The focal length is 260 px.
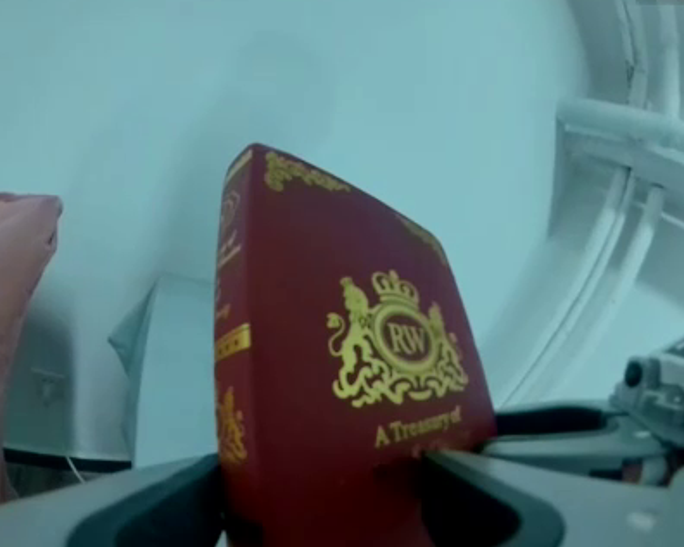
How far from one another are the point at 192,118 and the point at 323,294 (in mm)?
505

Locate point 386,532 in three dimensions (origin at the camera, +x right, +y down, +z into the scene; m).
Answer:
(0.022, 0.106, 0.075)

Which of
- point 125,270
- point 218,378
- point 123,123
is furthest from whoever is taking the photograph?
point 125,270

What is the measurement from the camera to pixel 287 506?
0.061 metres

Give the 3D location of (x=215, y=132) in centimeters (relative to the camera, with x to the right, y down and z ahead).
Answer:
(-23.1, -28.0, 44.8)

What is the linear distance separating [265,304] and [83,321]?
59.9cm

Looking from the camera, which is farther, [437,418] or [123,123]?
[123,123]

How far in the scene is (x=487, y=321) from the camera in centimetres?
140.3

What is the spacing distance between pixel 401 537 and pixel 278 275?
129 millimetres

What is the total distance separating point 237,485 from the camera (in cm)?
6.3

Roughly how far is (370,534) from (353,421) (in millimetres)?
49

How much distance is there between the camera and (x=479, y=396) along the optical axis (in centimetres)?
14.5

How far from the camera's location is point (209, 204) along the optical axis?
0.488 metres

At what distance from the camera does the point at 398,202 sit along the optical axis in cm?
74.0

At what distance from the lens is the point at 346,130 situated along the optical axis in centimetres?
58.7

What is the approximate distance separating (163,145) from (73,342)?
460mm

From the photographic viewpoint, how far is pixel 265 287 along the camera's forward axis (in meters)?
0.099

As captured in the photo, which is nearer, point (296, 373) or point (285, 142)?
point (296, 373)

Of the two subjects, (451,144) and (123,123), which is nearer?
(123,123)

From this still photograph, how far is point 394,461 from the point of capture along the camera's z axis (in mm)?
91

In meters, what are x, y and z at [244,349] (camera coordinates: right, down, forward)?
(-0.035, 0.026, 0.085)

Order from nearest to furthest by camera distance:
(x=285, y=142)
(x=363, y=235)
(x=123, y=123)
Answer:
1. (x=363, y=235)
2. (x=123, y=123)
3. (x=285, y=142)

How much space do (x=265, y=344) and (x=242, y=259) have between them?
0.036 m
